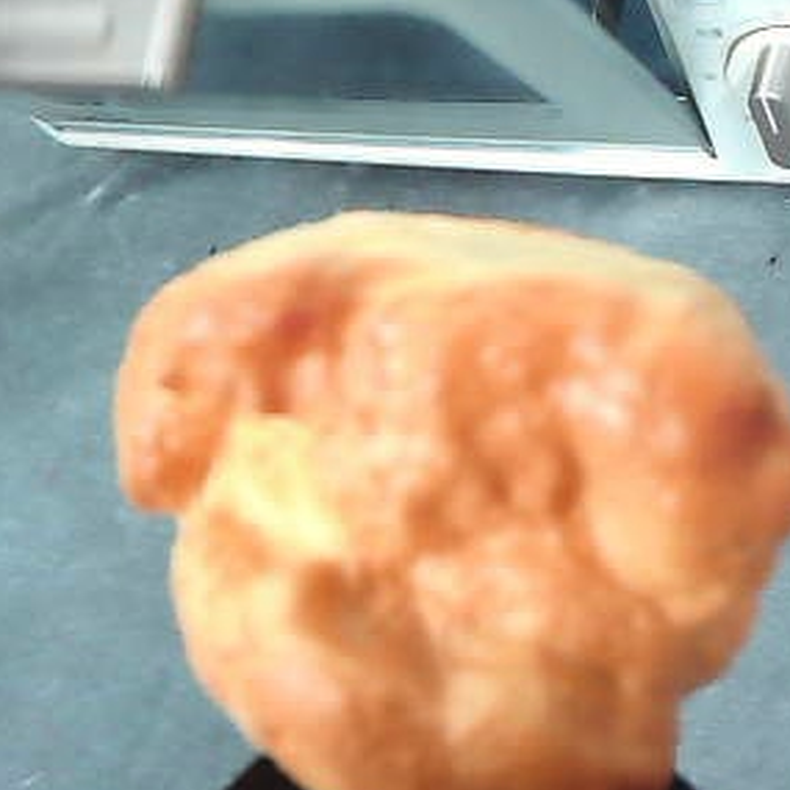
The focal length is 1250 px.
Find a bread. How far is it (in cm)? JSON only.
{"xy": [458, 528], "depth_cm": 8.0}
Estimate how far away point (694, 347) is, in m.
0.084
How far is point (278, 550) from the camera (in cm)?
8.2
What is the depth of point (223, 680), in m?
0.083
